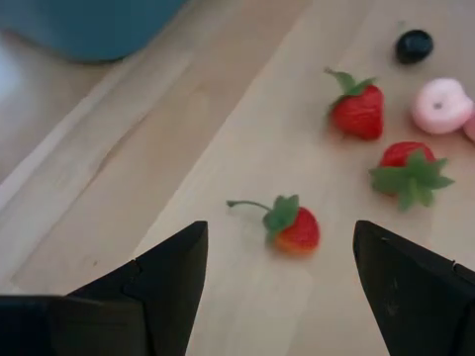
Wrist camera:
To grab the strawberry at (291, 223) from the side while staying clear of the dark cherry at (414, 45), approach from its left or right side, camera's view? left
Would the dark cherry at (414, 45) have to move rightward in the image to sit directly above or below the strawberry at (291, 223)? no
